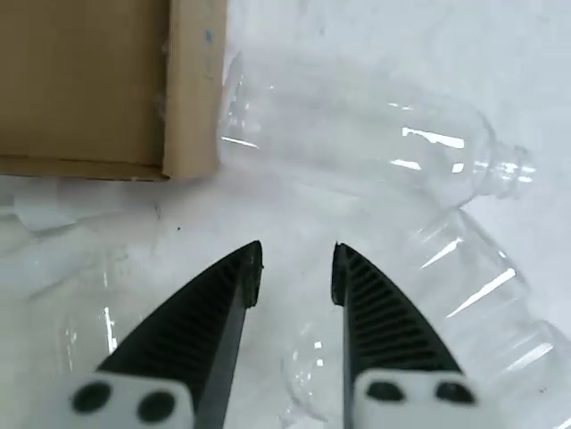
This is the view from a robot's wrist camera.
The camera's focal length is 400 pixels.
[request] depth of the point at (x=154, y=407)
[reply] The estimated depth of the point at (x=154, y=407) from the camera is 7.2 centimetres.
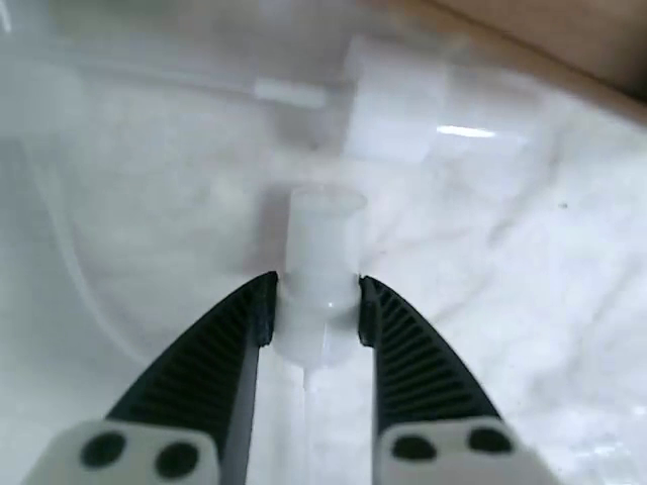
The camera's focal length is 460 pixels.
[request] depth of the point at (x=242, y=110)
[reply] The estimated depth of the point at (x=242, y=110) from the camera is 11.7 centimetres.
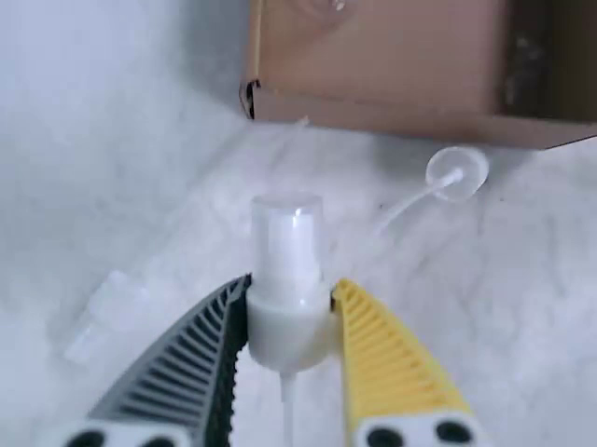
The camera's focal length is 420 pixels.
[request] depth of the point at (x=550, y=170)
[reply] The estimated depth of the point at (x=550, y=170) from the camera is 20.2 centimetres.
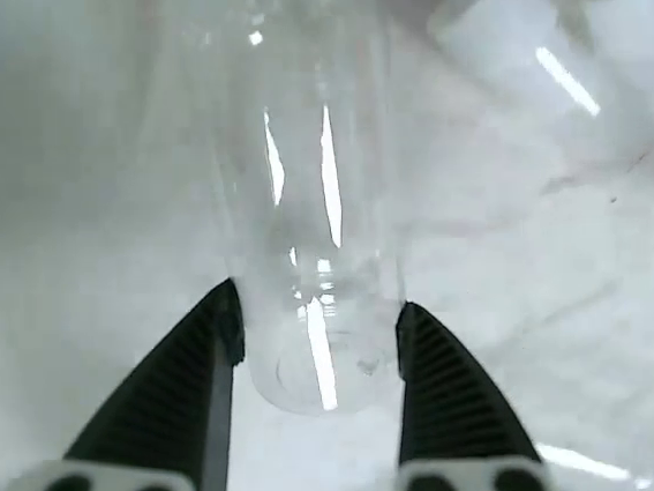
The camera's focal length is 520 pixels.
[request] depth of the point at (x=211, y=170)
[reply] The estimated depth of the point at (x=211, y=170) from the camera is 15.1 centimetres.
